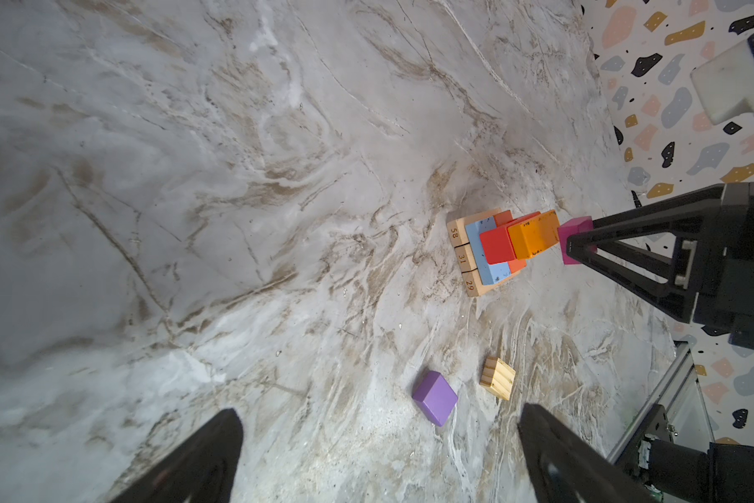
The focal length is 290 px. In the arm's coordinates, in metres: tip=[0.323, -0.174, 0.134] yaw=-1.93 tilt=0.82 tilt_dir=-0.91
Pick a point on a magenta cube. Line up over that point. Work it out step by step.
Magenta cube: at (581, 224)
Where the gripper would land: (293, 374)
Error right in the image ≈ 0.190 m
Error up in the image ≈ 0.103 m
Image right, in the arm's axes = (cos(yaw), sin(yaw)) = (cos(-1.93), sin(-1.93)) = (-0.352, -0.936)
Image up, in the arm's axes = (-sin(yaw), cos(yaw)) = (0.936, -0.352)
Move = error right × image right + error up × image up = 0.190 × (-0.352, -0.936) + 0.103 × (0.936, -0.352) = (0.030, -0.214) m
Goal = tip + move = (0.323, -0.174) + (0.030, -0.214) = (0.353, -0.388) m
Length of the move = √(0.030² + (-0.214)²) = 0.216 m
Lined up before the move (within 0.02 m)? 0.216 ≥ 0.02, so no
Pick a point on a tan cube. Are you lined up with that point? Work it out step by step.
Tan cube: at (497, 372)
Where the gripper would land: (293, 374)
Error right in the image ≈ 0.198 m
Error up in the image ≈ -0.011 m
Image right, in the arm's axes = (cos(yaw), sin(yaw)) = (cos(-1.93), sin(-1.93)) = (-0.352, -0.936)
Image up, in the arm's axes = (-sin(yaw), cos(yaw)) = (0.936, -0.352)
Move = error right × image right + error up × image up = 0.198 × (-0.352, -0.936) + (-0.011) × (0.936, -0.352) = (-0.080, -0.181) m
Goal = tip + move = (0.323, -0.174) + (-0.080, -0.181) = (0.243, -0.355) m
Length of the move = √((-0.080)² + (-0.181)²) = 0.198 m
Lined up (within 0.02 m)? 0.198 ≥ 0.02, so no
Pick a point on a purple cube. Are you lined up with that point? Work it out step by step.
Purple cube: at (436, 397)
Where the gripper would land: (293, 374)
Error right in the image ≈ 0.118 m
Error up in the image ≈ -0.024 m
Image right, in the arm's axes = (cos(yaw), sin(yaw)) = (cos(-1.93), sin(-1.93)) = (-0.352, -0.936)
Image up, in the arm's axes = (-sin(yaw), cos(yaw)) = (0.936, -0.352)
Move = error right × image right + error up × image up = 0.118 × (-0.352, -0.936) + (-0.024) × (0.936, -0.352) = (-0.064, -0.102) m
Goal = tip + move = (0.323, -0.174) + (-0.064, -0.102) = (0.259, -0.276) m
Length of the move = √((-0.064)² + (-0.102)²) = 0.120 m
Lined up (within 0.02 m)? 0.120 ≥ 0.02, so no
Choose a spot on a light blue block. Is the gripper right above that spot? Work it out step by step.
Light blue block: at (494, 273)
Where the gripper would land: (293, 374)
Error right in the image ≈ 0.183 m
Error up in the image ≈ 0.078 m
Image right, in the arm's axes = (cos(yaw), sin(yaw)) = (cos(-1.93), sin(-1.93)) = (-0.352, -0.936)
Image up, in the arm's axes = (-sin(yaw), cos(yaw)) = (0.936, -0.352)
Move = error right × image right + error up × image up = 0.183 × (-0.352, -0.936) + 0.078 × (0.936, -0.352) = (0.009, -0.199) m
Goal = tip + move = (0.323, -0.174) + (0.009, -0.199) = (0.332, -0.373) m
Length of the move = √(0.009² + (-0.199)²) = 0.199 m
Lined up (within 0.02 m)? 0.199 ≥ 0.02, so no
